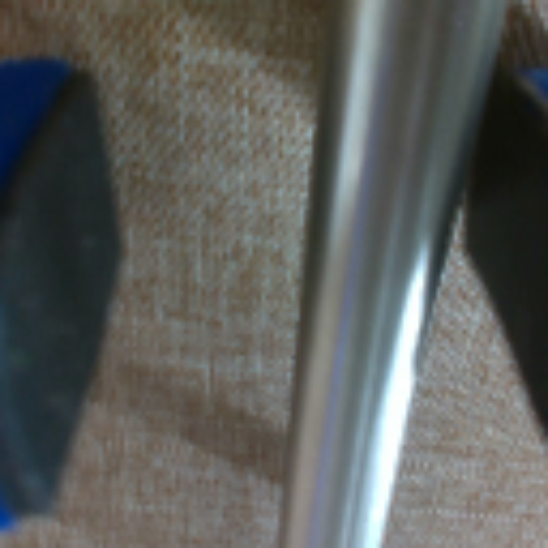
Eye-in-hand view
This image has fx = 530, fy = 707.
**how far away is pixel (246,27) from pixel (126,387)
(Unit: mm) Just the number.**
48

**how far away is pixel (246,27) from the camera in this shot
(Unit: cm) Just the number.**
6.8

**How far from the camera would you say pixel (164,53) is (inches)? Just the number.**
2.7

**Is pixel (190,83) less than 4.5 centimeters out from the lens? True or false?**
False

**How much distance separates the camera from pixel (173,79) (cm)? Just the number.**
7.0

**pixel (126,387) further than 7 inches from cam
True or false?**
False

